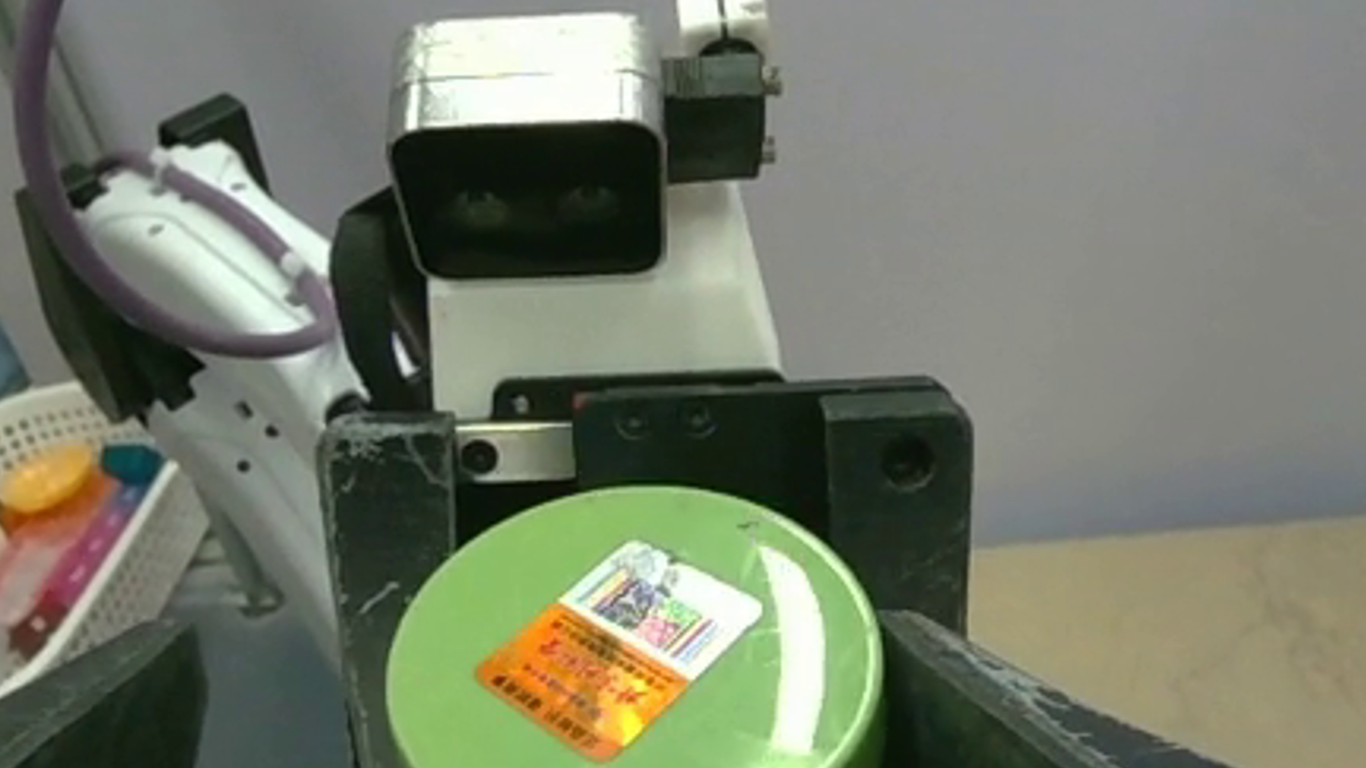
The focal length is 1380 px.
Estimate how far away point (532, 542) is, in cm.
15.0
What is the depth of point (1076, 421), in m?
0.764
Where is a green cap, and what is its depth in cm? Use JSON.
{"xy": [637, 655], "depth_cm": 13.5}
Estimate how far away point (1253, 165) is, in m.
0.673
